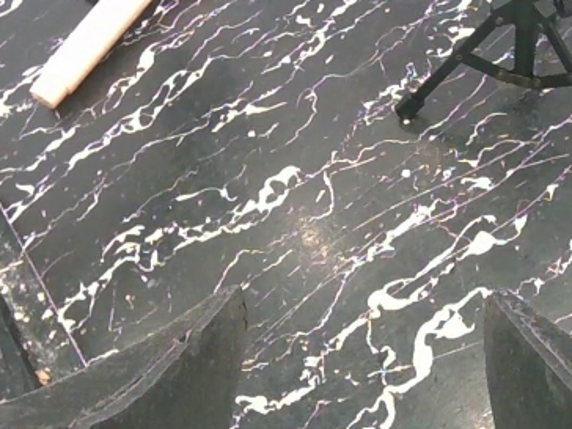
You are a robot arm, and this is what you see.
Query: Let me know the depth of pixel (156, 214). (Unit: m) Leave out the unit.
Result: 0.49
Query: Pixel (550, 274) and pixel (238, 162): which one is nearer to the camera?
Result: pixel (550, 274)
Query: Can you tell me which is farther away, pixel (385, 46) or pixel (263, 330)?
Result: pixel (385, 46)
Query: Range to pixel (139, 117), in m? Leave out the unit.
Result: 0.56
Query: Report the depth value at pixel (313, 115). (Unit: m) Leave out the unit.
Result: 0.50
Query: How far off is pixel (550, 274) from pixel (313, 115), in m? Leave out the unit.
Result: 0.23
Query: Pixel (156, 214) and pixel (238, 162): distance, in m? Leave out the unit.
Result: 0.07
